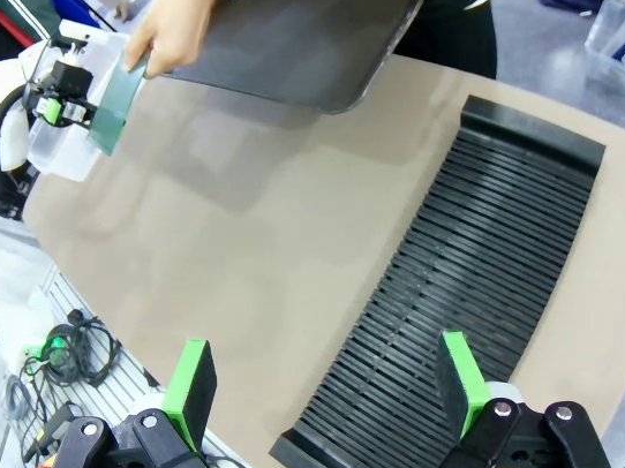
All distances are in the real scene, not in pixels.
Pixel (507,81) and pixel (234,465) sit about 165.0 cm from each other.
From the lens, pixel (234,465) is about 56.9 cm away.
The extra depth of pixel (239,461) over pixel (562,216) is 15.9 cm.
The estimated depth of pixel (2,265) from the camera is 158.4 cm.
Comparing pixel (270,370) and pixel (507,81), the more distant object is pixel (507,81).
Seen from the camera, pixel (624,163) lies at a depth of 40.3 cm.
